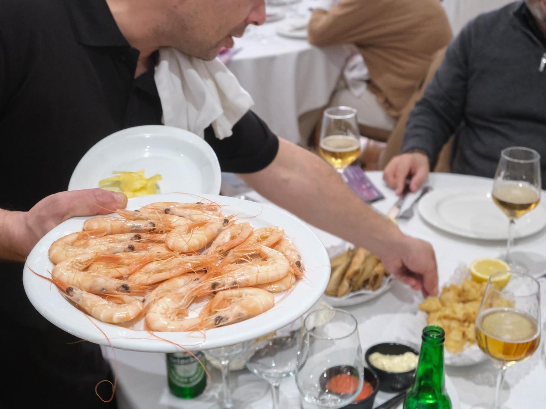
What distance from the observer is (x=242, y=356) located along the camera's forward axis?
49.1 inches

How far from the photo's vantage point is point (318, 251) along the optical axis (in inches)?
40.2

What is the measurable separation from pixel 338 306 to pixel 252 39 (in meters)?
2.85

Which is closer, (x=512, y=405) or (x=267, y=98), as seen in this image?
(x=512, y=405)

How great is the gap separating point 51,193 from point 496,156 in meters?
1.93

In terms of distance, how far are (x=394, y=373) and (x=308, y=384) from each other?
0.21m

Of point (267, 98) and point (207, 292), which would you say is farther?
point (267, 98)

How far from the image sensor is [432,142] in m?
2.67

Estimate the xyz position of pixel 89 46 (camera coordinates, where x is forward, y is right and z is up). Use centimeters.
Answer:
(134, -39, 34)

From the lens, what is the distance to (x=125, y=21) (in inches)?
54.8

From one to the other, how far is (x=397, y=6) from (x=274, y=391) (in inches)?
126

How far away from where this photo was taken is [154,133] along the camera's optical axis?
1.40 metres

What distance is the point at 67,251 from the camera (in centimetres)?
98

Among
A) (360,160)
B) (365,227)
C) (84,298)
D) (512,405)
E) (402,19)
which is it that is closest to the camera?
(84,298)

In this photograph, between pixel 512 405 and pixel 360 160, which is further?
pixel 360 160

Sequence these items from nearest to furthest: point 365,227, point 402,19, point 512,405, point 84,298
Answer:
point 84,298 → point 512,405 → point 365,227 → point 402,19

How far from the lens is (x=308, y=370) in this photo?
1073mm

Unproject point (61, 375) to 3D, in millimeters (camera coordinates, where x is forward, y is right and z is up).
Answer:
(1412, -468, -380)

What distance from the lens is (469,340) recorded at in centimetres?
132

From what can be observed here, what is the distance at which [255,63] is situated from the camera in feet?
12.2

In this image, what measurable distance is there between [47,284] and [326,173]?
91 cm

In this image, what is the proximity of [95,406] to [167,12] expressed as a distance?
921 mm

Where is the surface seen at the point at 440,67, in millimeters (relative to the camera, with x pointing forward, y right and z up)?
(2840, 744, 608)
